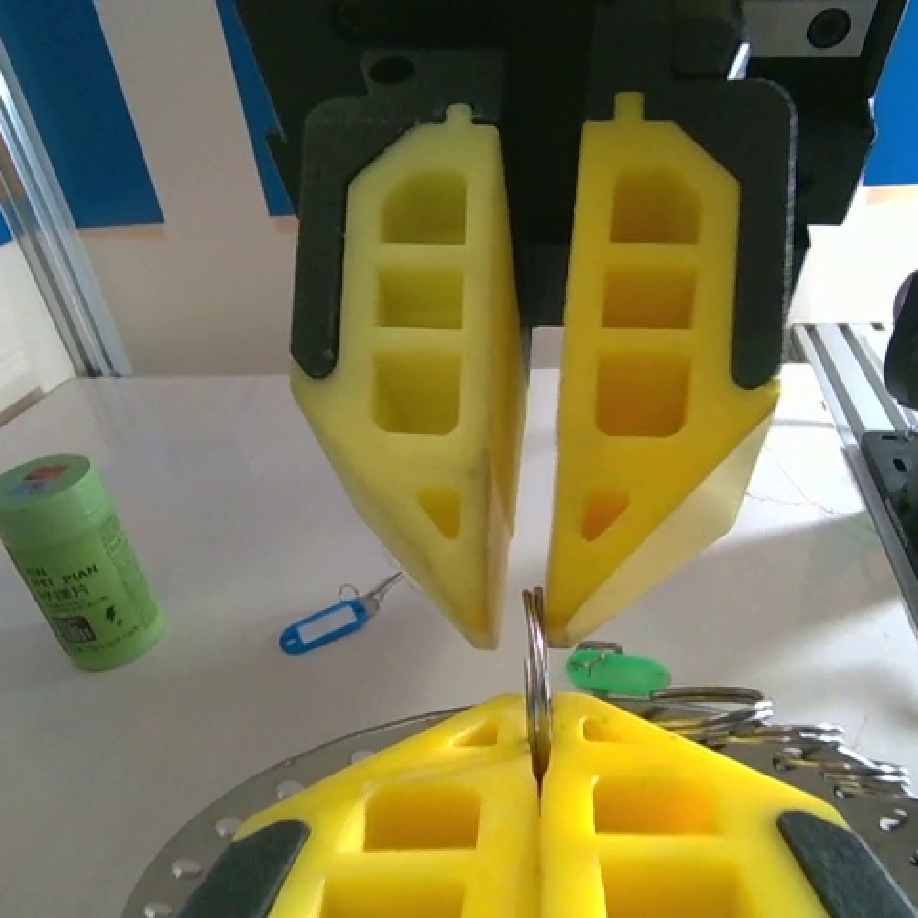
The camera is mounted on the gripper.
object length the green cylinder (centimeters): 11.4
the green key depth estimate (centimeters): 36.5
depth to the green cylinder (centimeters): 34.9
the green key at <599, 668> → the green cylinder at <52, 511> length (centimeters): 26.9
